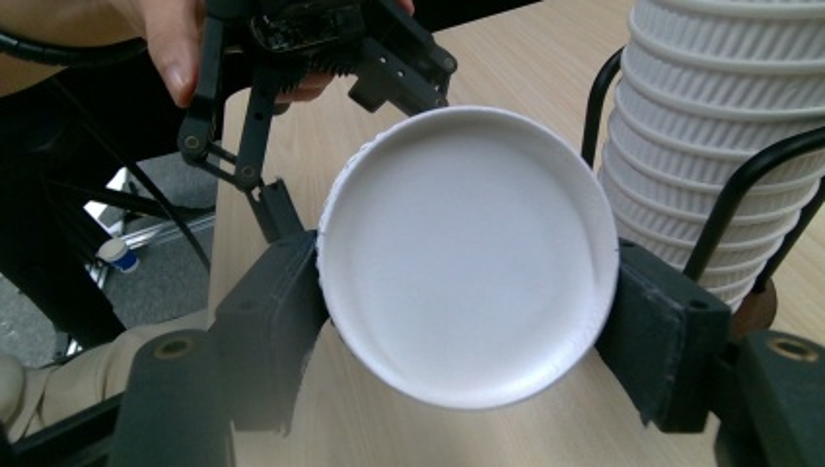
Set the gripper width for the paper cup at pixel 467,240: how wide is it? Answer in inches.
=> approx. 2.2 in
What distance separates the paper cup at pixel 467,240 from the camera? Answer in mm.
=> approx. 83 mm
